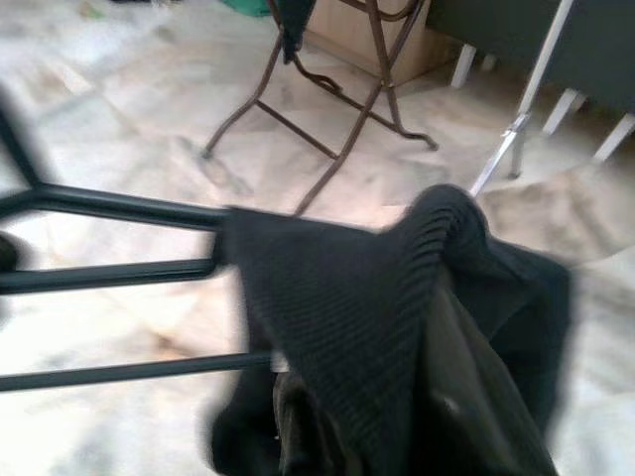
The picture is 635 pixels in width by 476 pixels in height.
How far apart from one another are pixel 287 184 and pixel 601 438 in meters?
0.906

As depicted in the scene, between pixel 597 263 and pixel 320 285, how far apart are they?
1.173 meters

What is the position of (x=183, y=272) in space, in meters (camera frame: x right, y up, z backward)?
(-0.055, -0.015, -0.162)

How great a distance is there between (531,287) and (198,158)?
119.4 centimetres

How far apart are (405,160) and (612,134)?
2.037 feet

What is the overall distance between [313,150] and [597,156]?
0.908 meters

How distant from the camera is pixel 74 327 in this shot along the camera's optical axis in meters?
0.873

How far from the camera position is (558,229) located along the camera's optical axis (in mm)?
1072

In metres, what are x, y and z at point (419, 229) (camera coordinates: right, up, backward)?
(0.019, 0.001, -0.074)

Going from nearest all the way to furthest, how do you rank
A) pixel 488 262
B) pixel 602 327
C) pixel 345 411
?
1. pixel 345 411
2. pixel 488 262
3. pixel 602 327

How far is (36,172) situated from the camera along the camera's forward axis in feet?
0.574

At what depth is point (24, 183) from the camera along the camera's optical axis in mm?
164

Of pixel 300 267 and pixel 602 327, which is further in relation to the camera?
pixel 602 327

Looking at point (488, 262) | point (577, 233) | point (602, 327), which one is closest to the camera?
point (488, 262)

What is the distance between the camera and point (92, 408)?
0.778 metres

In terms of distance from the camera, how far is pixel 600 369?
0.843 metres

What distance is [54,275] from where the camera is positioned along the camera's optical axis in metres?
0.151

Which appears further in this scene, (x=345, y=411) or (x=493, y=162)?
(x=493, y=162)

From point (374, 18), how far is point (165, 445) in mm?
906

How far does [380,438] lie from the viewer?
0.222 feet

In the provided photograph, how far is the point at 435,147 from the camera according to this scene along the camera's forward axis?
4.079 feet

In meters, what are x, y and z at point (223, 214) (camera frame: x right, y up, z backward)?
(-0.027, 0.006, -0.112)

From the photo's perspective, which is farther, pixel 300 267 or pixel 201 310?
pixel 201 310
